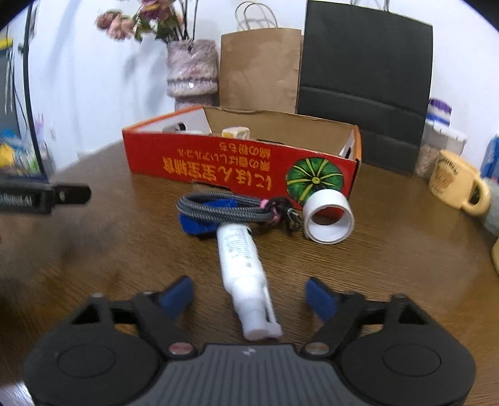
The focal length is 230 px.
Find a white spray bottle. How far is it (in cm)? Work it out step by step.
Location: (246, 277)
Edges: (224, 287), (265, 275)
Apparent size = √((265 − 224)² + (287 − 275)²) = 43 px
Real size ≈ 2.8 cm
Distance from the camera = focal length × real size ÷ apparent size = 230 × 2.8 ÷ 43 = 15.0 cm
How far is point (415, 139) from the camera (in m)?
0.331
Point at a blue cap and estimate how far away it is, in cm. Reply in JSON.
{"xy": [195, 225], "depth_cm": 19.0}
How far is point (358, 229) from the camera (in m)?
0.230
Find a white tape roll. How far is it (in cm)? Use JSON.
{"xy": [328, 216], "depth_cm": 23.3}
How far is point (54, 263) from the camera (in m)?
0.167
